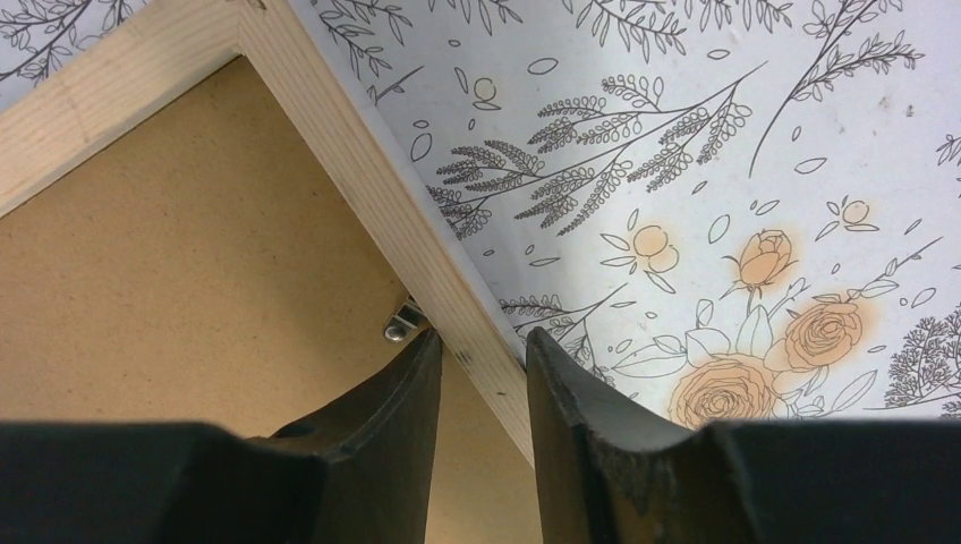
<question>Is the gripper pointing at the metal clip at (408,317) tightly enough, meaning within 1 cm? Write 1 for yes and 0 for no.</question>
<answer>0</answer>
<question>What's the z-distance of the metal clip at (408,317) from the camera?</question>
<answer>15.1 cm</answer>
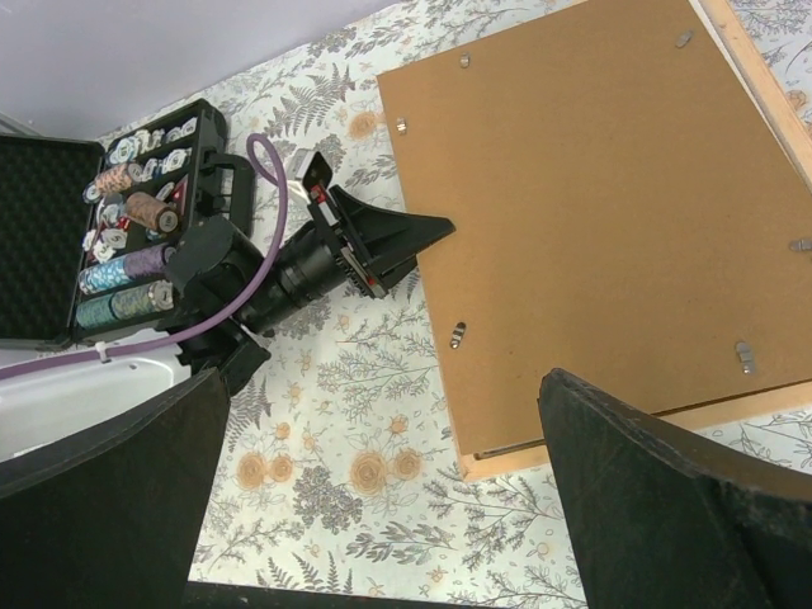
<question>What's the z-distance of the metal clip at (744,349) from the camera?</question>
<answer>41.0 cm</answer>
